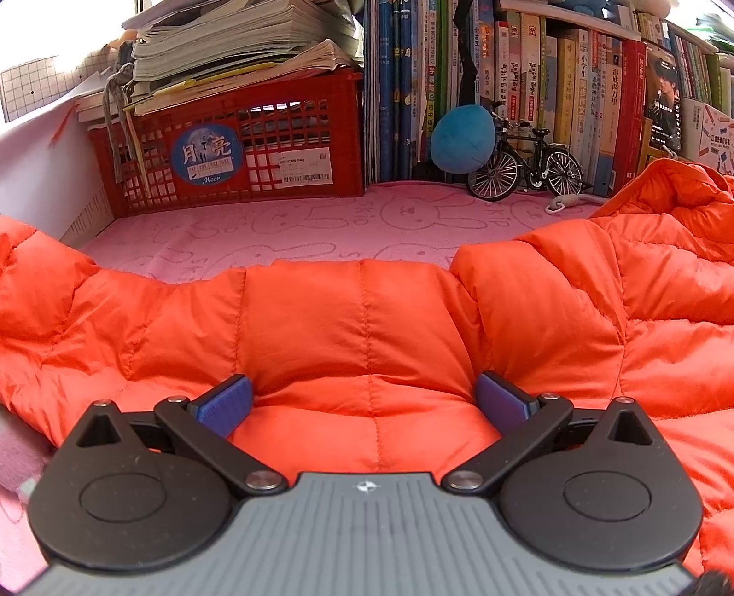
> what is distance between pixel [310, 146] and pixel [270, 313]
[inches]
10 in
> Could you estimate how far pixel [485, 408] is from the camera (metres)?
0.12 m
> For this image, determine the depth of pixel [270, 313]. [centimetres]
15 cm
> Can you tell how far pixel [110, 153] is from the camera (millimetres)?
330 mm
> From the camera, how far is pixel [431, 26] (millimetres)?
269 mm
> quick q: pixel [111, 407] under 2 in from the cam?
no
